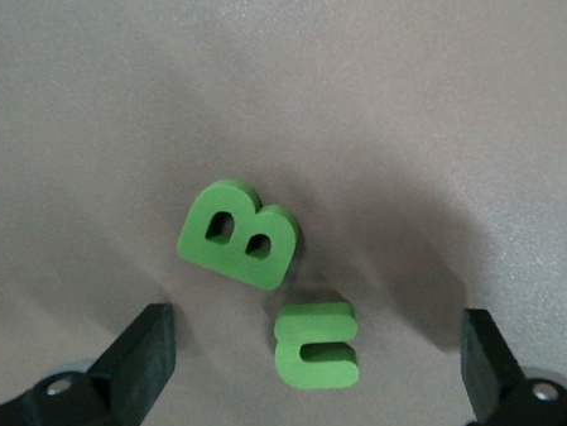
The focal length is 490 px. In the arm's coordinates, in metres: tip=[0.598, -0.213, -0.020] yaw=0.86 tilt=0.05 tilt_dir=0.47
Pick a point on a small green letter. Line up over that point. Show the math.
Small green letter: pixel (243, 242)
Going straight down, the gripper lands at: (319, 332)
Error right in the picture ~ -0.020 m
Error up in the picture ~ 0.039 m
Picture right, in the arm's axes = (cos(yaw), sin(yaw)) = (cos(0.86), sin(0.86)) = (0.652, 0.758)
Picture up, in the arm's axes = (-sin(yaw), cos(yaw)) = (-0.758, 0.652)
Move = error right * picture right + error up * picture up = -0.020 * (0.652, 0.758) + 0.039 * (-0.758, 0.652) = (-0.043, 0.010) m
New position = tip + move = (0.598, -0.213) + (-0.043, 0.010) = (0.555, -0.203) m
Length of the move = sqrt((-0.043)**2 + 0.010**2) = 0.044 m
Lined up before the move (within 0.02 m)? 0.044 >= 0.02, so no
